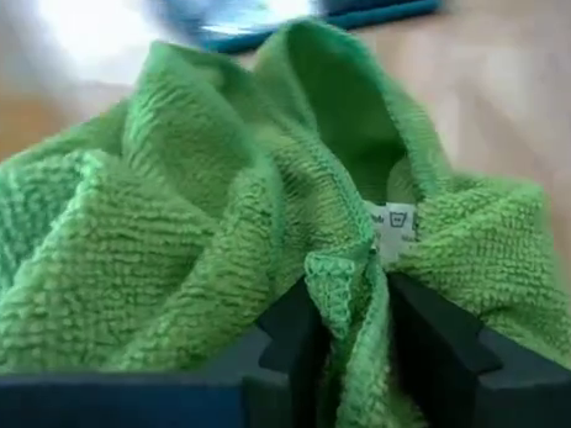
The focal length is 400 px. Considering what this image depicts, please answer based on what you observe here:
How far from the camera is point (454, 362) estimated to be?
0.063 meters

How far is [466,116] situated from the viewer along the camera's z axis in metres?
0.166

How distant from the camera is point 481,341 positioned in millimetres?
65

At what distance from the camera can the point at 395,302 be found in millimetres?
93

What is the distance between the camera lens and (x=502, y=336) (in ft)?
0.216

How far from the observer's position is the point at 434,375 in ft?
0.235

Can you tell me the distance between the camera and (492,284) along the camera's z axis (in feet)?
0.300

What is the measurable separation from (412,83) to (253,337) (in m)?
0.158

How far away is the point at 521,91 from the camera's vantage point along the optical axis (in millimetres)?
179

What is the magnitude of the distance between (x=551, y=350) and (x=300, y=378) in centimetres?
6.8

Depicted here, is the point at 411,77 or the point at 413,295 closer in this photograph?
the point at 413,295

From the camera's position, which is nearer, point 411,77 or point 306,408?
point 306,408

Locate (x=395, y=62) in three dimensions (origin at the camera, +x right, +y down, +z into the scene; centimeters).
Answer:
(5.6, -7.8, 20.1)

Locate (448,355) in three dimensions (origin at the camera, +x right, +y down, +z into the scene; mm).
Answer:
(28, 24, 65)

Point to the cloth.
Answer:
[231, 228]

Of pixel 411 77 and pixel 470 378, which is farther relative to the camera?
pixel 411 77

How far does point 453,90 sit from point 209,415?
0.605ft

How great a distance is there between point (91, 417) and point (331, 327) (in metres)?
0.052
